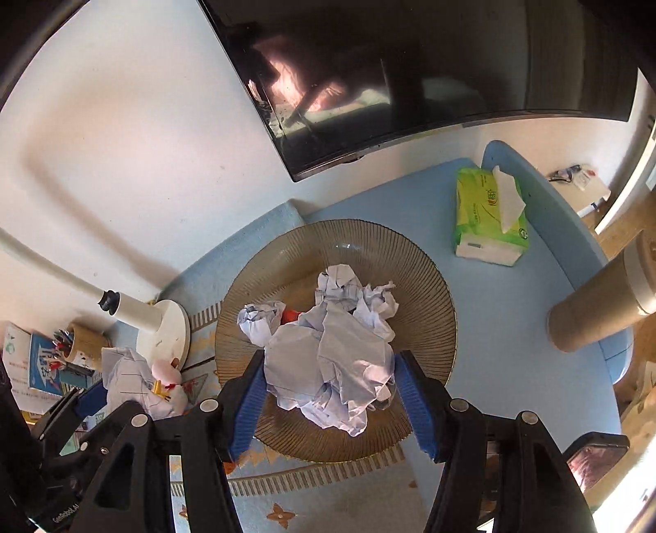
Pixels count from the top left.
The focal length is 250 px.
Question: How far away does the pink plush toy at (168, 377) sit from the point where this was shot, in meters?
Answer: Roughly 0.309 m.

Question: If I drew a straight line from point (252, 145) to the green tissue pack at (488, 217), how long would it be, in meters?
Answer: Roughly 0.304 m.

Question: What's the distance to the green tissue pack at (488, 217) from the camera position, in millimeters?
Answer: Roughly 260 mm.

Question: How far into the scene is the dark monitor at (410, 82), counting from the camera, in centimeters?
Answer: Roughly 15.6 cm.

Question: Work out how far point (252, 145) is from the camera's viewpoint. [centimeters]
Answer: Roughly 26.6 cm.

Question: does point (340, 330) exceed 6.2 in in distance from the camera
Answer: No.

